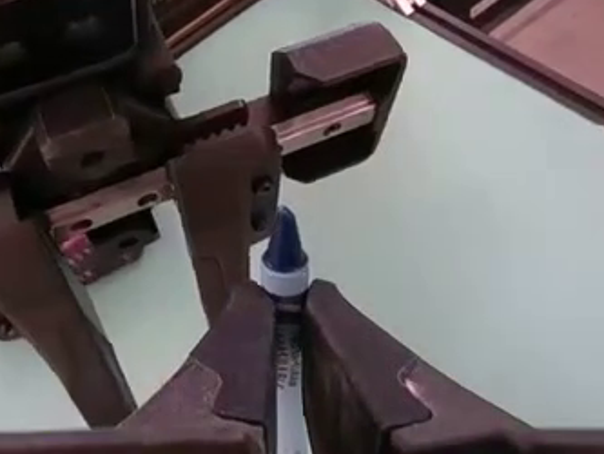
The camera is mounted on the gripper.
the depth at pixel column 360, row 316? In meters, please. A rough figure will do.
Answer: The camera is 0.09 m from pixel column 360, row 316.
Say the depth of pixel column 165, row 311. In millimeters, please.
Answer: About 371 mm.
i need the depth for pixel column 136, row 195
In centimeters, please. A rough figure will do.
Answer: Roughly 15 cm from the viewpoint.
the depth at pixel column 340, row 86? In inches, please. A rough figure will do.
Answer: About 6 in from the camera.
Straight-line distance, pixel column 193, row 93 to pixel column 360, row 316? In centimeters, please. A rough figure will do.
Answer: 41 cm
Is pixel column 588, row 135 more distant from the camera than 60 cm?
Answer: No.
